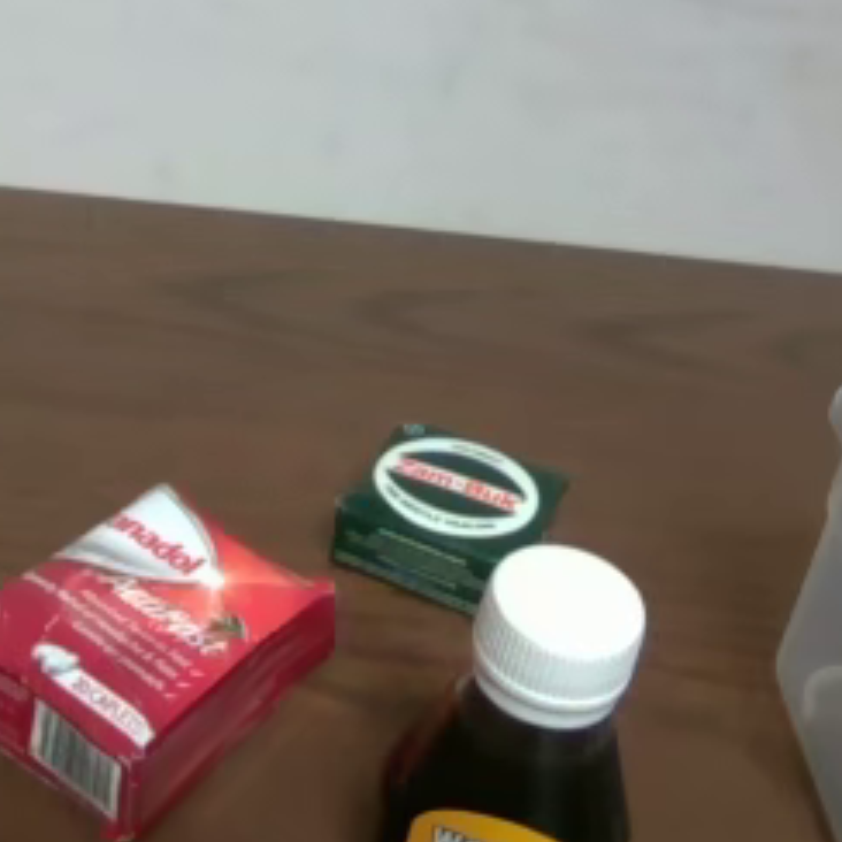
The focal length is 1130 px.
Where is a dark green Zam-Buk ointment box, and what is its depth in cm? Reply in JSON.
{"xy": [453, 502], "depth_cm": 37.2}
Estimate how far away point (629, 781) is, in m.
0.314
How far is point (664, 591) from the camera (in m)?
0.387
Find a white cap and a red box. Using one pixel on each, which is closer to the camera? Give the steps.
White cap: pixel (560, 619), depth ≈ 20.4 cm
Red box: pixel (115, 664), depth ≈ 28.0 cm
Compare the depths: 20.4 < 28.0
Closer to the camera: white cap
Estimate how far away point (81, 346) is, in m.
0.481
